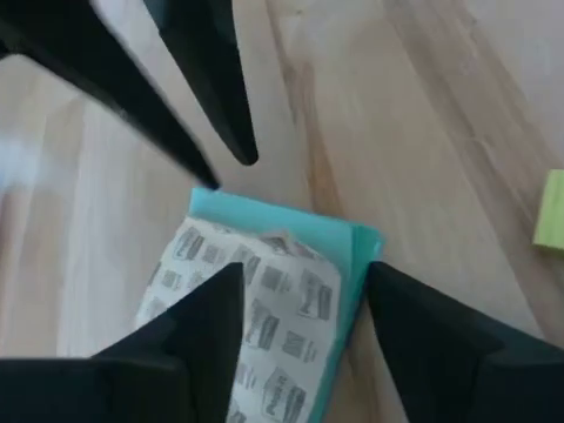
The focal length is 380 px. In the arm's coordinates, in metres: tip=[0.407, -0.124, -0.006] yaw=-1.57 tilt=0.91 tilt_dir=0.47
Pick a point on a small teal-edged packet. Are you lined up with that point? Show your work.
Small teal-edged packet: at (260, 293)
Going straight down, the gripper lands at: (308, 282)
Error right in the picture ≈ -0.010 m
Error up in the picture ≈ -0.004 m
Picture right, in the arm's axes = (cos(yaw), sin(yaw)) = (cos(-1.57), sin(-1.57)) = (0.001, -1.000)
Picture up, in the arm's axes = (-sin(yaw), cos(yaw)) = (1.000, 0.001)
Move = error right * picture right + error up * picture up = -0.010 * (0.001, -1.000) + (-0.004) * (1.000, 0.001) = (-0.004, 0.010) m
New position = tip + move = (0.407, -0.124) + (-0.004, 0.010) = (0.403, -0.114) m
Length of the move = sqrt((-0.004)^2 + 0.010^2) = 0.011 m
Lined up (within 0.02 m)? 0.011 < 0.02, so yes
